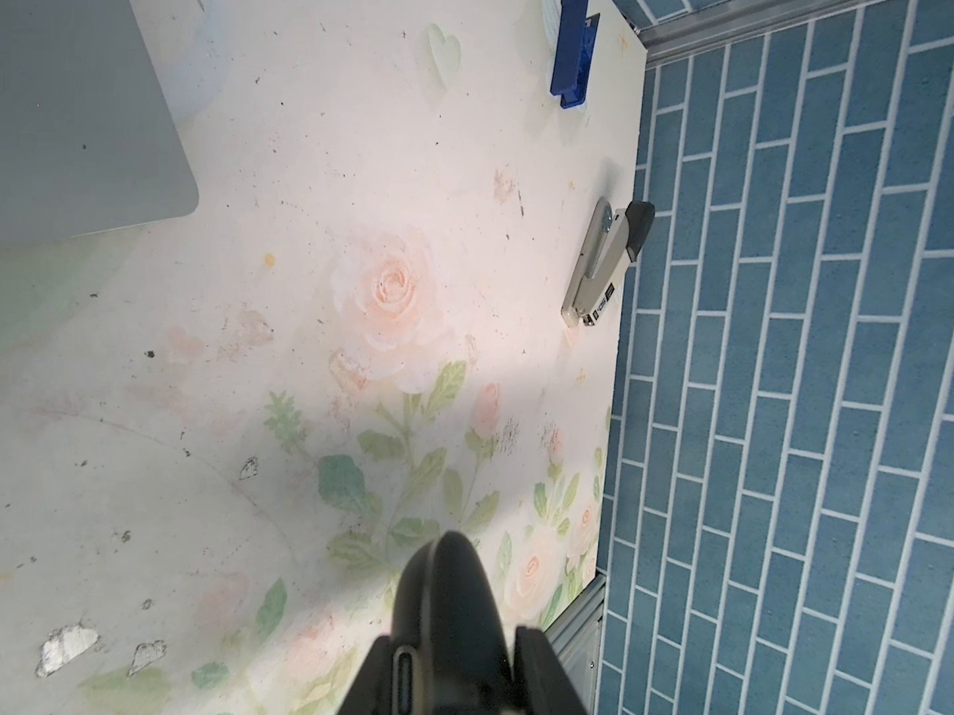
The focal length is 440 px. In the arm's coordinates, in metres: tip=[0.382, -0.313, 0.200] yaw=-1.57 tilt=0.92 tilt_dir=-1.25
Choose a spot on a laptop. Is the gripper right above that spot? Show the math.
Laptop: at (14, 102)
Spot straight below the gripper: (157, 450)
Offset right in the image ~ -0.028 m
Offset up in the image ~ 0.129 m
Image right, in the arm's axes = (cos(yaw), sin(yaw)) = (cos(-1.57), sin(-1.57)) = (0.001, -1.000)
Image up, in the arm's axes = (-sin(yaw), cos(yaw)) = (1.000, 0.001)
Move = offset right * image right + offset up * image up = -0.028 * (0.001, -1.000) + 0.129 * (1.000, 0.001) = (0.129, 0.028) m
Goal = tip + move = (0.382, -0.313) + (0.129, 0.028) = (0.511, -0.285) m
Distance to move = sqrt(0.129**2 + 0.028**2) = 0.132 m
Lined up (within 0.02 m)? 0.132 >= 0.02, so no
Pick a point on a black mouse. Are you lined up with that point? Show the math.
Black mouse: at (443, 580)
Spot straight below the gripper: (157, 450)
Offset right in the image ~ -0.006 m, ignoring height (the point only appears right of the landing spot because of the viewpoint)
Offset up in the image ~ 0.017 m, ignoring height (the point only appears below the landing spot because of the viewpoint)
Image right, in the arm's axes = (cos(yaw), sin(yaw)) = (cos(-1.57), sin(-1.57)) = (0.001, -1.000)
Image up, in the arm's axes = (-sin(yaw), cos(yaw)) = (1.000, 0.001)
Move = offset right * image right + offset up * image up = -0.006 * (0.001, -1.000) + 0.017 * (1.000, 0.001) = (0.017, 0.006) m
Goal = tip + move = (0.382, -0.313) + (0.017, 0.006) = (0.399, -0.307) m
Distance to move = sqrt(0.017**2 + 0.006**2) = 0.018 m
Lined up (within 0.02 m)? 0.018 < 0.02, so yes
